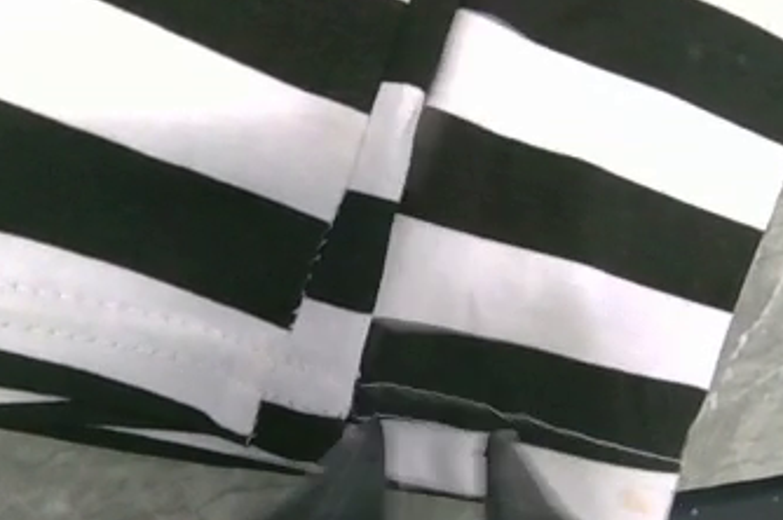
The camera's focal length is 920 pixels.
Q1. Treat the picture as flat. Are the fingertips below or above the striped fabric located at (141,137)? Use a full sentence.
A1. In the picture, the fingertips are below the striped fabric located at (141,137).

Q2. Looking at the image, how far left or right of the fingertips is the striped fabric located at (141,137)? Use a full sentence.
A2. Seen from the wrist camera, the striped fabric is offset from the fingertips by 4.6 cm left.

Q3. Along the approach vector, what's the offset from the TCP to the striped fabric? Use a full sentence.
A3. The fingertips would come level with the striped fabric after a forward move of 3.5 cm.

